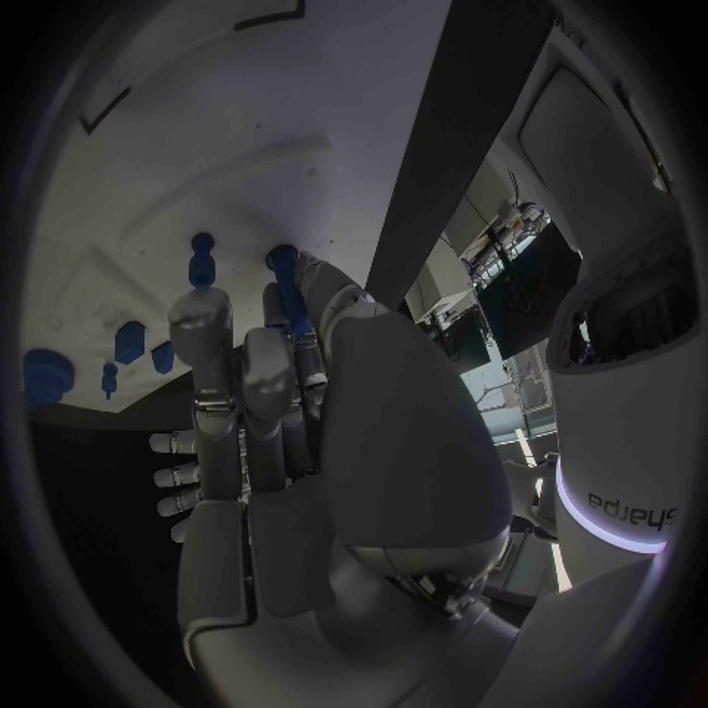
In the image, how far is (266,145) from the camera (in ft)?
0.20

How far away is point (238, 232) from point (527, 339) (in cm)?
115.2

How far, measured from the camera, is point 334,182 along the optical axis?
93mm

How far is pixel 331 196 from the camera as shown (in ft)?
0.33

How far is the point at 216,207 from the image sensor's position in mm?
69

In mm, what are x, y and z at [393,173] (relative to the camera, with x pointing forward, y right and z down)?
(103, 27, -90)

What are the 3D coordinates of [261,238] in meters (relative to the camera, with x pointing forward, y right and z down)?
(0.099, -0.050, -0.052)

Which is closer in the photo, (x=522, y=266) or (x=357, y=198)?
(x=357, y=198)

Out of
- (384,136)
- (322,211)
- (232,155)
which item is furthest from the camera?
(322,211)

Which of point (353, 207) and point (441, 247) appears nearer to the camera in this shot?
point (353, 207)

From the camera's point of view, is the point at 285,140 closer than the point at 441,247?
Yes

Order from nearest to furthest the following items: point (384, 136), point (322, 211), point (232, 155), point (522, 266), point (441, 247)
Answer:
point (232, 155)
point (384, 136)
point (322, 211)
point (522, 266)
point (441, 247)

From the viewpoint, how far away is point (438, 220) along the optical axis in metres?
0.17

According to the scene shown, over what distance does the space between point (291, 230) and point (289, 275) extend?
2.3cm

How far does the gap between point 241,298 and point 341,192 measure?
9.2 centimetres

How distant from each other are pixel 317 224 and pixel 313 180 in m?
0.03

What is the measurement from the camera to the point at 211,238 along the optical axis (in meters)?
0.08

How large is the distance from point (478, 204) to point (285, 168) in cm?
103.2

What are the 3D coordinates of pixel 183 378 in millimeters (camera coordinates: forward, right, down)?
(195, -207, 25)

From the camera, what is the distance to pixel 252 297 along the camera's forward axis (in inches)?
5.42

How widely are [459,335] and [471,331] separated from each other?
0.10m

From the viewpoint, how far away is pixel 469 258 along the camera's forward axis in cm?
96.6

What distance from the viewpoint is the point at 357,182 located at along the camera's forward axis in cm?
10.0
